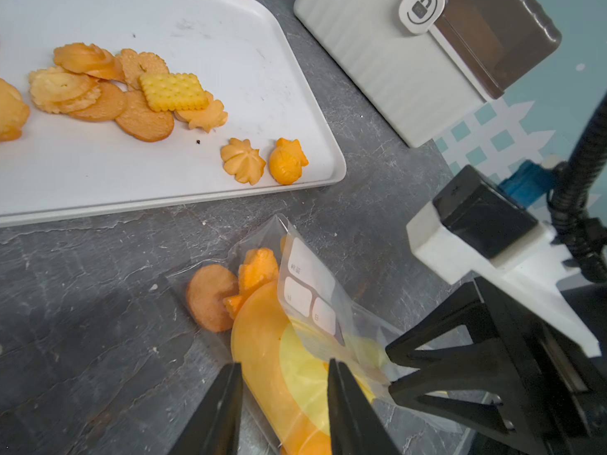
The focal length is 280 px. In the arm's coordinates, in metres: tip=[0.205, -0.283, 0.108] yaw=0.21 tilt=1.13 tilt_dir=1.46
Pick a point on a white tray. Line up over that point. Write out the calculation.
White tray: at (76, 169)
Where the gripper would land: (192, 390)
Gap right in the image ≈ -0.095 m
Gap up in the image ≈ 0.111 m
Image right, in the arm's axes = (cos(yaw), sin(yaw)) = (cos(0.21), sin(0.21)) = (0.978, 0.208)
Image up, in the arm's axes = (-sin(yaw), cos(yaw)) = (-0.208, 0.978)
Move = gap right * image right + gap up * image up = -0.095 * (0.978, 0.208) + 0.111 * (-0.208, 0.978) = (-0.116, 0.089) m
New position = tip + move = (0.205, -0.283) + (-0.116, 0.089) = (0.089, -0.194) m
Length of the move = sqrt((-0.116)^2 + 0.089^2) = 0.146 m
Lined up to begin with (within 0.02 m)? 0.146 >= 0.02, so no
